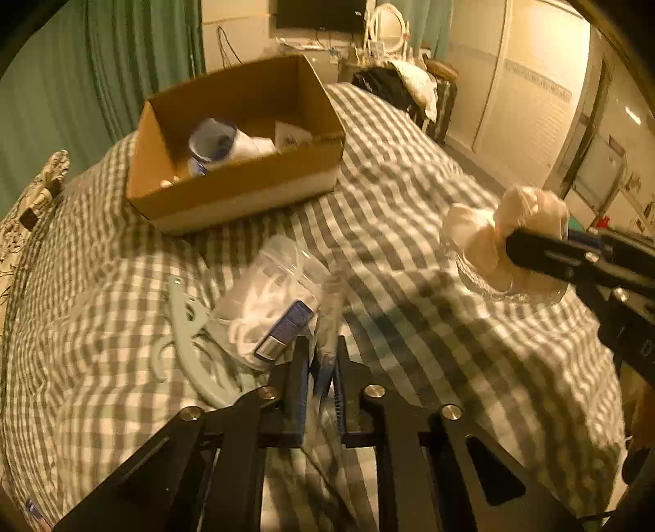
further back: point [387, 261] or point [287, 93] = point [287, 93]
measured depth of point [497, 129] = 56.1 inches
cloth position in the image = [500, 242]
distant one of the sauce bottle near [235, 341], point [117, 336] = not in this picture
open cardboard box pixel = [242, 192]
